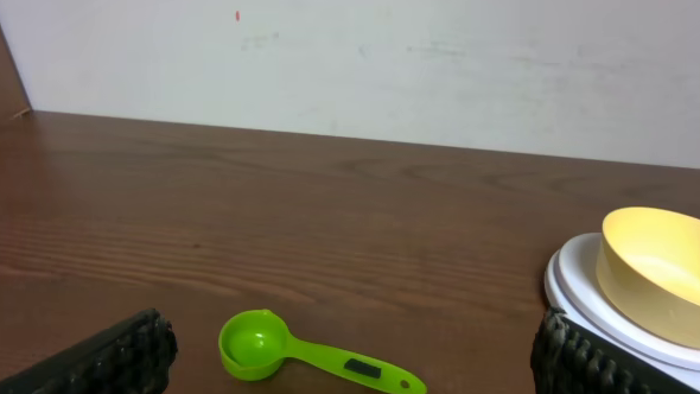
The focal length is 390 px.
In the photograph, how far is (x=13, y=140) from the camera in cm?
53.6

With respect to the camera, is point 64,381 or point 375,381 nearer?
point 64,381

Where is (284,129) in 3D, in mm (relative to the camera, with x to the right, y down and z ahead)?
(-105, -107, 619)

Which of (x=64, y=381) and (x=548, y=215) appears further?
(x=548, y=215)

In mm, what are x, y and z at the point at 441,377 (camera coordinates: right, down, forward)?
(64, 127, 266)

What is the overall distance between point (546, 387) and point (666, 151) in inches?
26.96

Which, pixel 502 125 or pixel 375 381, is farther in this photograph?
pixel 502 125

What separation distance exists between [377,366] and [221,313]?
0.13 metres

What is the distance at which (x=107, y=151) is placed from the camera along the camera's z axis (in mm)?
526

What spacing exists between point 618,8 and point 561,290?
41.4 centimetres

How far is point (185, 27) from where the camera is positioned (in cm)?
55.0

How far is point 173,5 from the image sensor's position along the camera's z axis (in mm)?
536

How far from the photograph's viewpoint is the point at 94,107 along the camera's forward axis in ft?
2.04

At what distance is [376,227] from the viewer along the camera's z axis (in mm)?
416

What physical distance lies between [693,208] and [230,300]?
1.917 feet

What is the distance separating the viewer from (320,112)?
60.0cm

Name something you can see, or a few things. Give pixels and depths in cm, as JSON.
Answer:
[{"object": "scale", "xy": [580, 283], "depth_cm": 30.2}, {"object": "bowl", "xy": [670, 272], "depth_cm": 31.0}]

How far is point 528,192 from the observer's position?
503 millimetres
